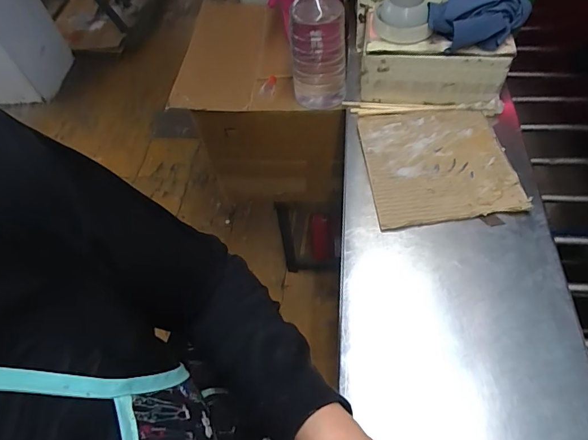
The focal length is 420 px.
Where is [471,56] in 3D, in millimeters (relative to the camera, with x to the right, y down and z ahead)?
(230, -211, 521)

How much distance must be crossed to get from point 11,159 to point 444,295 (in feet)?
1.289

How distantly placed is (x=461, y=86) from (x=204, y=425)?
510 millimetres

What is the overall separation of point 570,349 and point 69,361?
423mm

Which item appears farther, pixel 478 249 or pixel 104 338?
pixel 478 249

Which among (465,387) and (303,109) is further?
(303,109)

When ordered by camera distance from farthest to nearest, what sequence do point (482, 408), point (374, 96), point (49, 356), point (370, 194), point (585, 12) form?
point (585, 12) > point (374, 96) > point (370, 194) > point (482, 408) > point (49, 356)

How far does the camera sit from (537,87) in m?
0.654

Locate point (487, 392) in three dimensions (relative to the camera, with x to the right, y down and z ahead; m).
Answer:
(0.176, 0.157, 0.382)

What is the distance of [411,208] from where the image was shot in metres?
0.493

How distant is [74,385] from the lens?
0.189 meters

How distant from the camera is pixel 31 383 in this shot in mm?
174

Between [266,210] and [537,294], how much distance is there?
3.501 ft

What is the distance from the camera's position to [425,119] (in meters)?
0.569

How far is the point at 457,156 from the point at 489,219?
0.096m

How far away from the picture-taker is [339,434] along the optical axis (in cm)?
25.2

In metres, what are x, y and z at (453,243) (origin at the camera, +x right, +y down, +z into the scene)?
(0.182, 0.026, 0.470)

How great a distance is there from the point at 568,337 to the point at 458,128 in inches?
11.31

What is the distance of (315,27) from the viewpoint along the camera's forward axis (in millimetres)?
620

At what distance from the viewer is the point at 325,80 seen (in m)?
0.695

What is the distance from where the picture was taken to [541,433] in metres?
0.359

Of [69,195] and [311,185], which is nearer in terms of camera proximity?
[69,195]

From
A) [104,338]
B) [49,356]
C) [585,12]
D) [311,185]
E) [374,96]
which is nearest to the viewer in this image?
[49,356]
